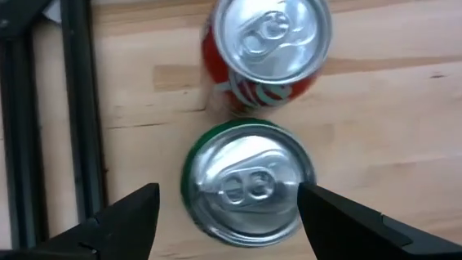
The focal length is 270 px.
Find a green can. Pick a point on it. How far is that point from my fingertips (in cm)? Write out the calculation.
Where the fingertips would meet: at (231, 195), depth: about 11.0 cm
Green can: at (246, 184), depth: about 11.1 cm
Forward = object depth - fingertip depth = 11.1 - 11.0 = 0.1 cm
Right of the fingertips: about 0.6 cm
Down from the fingertips: about -0.4 cm
Distance = sqrt(forward^2 + right^2 + down^2) = sqrt(0.1^2 + 0.6^2 + (-0.4)^2) = 0.7 cm
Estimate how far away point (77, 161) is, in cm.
22.1
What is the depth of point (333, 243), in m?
0.082
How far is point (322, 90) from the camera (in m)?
0.244
